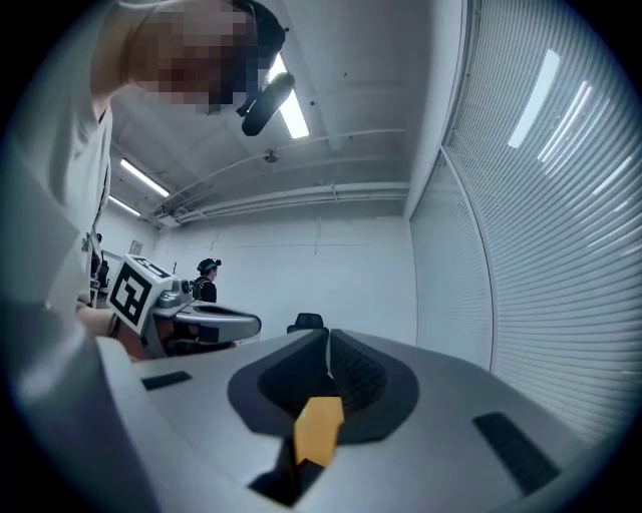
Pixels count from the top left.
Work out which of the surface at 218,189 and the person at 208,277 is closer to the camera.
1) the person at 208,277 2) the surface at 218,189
1) the person at 208,277
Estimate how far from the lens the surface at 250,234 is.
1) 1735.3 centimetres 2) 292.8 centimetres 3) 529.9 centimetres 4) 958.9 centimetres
2) 292.8 centimetres
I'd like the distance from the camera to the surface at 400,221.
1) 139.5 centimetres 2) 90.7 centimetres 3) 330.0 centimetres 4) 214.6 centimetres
4) 214.6 centimetres
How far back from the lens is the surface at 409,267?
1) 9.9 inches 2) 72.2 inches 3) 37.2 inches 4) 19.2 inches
2) 72.2 inches
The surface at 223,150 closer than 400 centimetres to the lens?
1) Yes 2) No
1) Yes
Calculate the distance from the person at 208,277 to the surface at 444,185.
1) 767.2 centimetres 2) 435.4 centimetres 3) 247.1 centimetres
3) 247.1 centimetres
